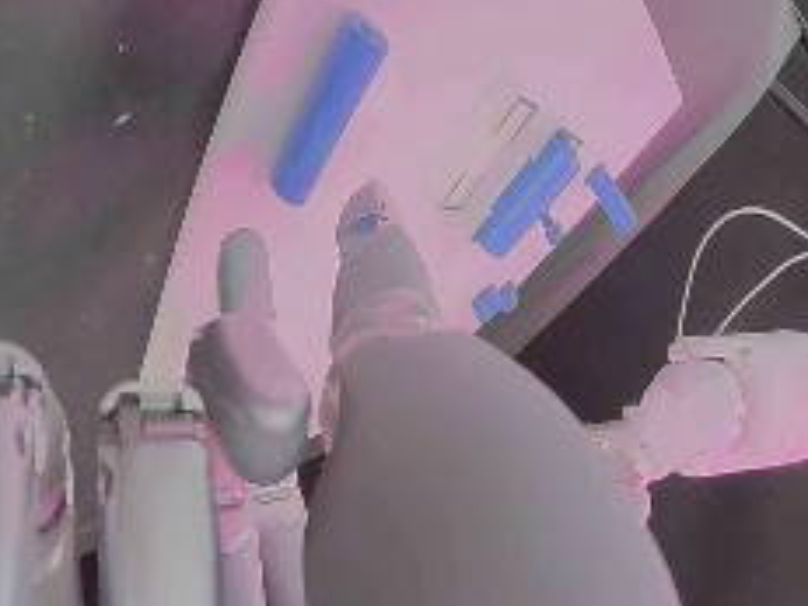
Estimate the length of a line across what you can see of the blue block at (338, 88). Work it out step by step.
Physical size ≈ 5.0 cm
Endpoints: (283, 200), (371, 25)
Size in the image = √((371 − 283)² + (200 − 25)²) = 196 px
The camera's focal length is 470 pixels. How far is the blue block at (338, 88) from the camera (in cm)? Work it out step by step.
Distance = focal length × physical size ÷ size in the image = 470 × 5.0 ÷ 196 = 12.0 cm
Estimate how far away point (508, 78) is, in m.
0.179
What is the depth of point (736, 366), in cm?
37.6
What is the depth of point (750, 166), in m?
0.566
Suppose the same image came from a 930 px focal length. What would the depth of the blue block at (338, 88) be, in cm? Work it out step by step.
Distance = focal length × physical size ÷ size in the image = 930 × 5.0 ÷ 196 = 23.7 cm
